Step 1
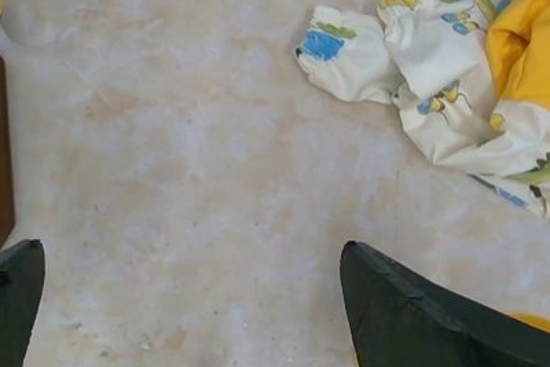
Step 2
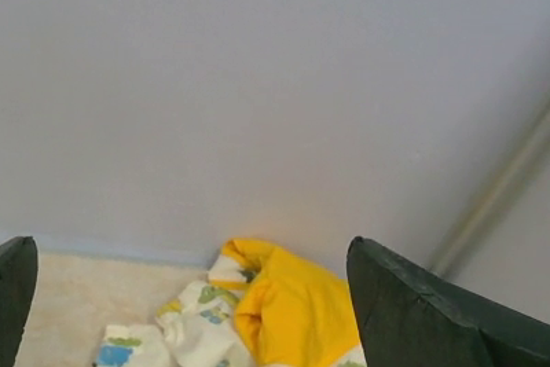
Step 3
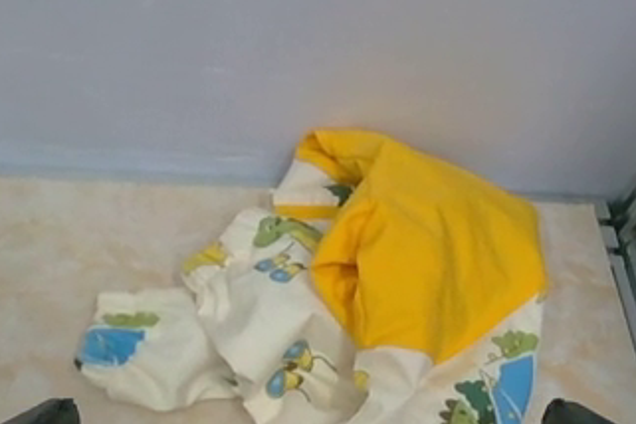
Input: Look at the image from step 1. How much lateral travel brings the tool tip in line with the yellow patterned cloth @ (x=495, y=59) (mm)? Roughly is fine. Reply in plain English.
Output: The horizontal offset in the image from the tool tip to the yellow patterned cloth @ (x=495, y=59) is 239mm to the right.
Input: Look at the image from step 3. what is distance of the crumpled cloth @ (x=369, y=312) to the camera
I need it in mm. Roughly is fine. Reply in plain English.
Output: The camera is separated from the crumpled cloth @ (x=369, y=312) by 450mm.
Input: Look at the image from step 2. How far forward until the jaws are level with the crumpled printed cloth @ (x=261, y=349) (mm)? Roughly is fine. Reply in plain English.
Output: Projected onto the approach axis, the distance from the fingertips to the crumpled printed cloth @ (x=261, y=349) comes to 131mm.
